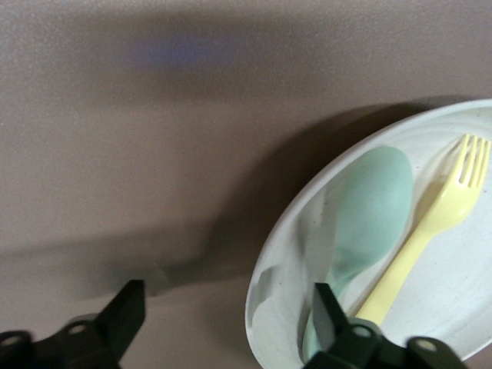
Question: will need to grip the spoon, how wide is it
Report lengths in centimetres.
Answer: 3.6

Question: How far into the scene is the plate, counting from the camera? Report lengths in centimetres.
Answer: 20.8

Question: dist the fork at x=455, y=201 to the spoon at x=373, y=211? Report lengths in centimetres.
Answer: 5.5

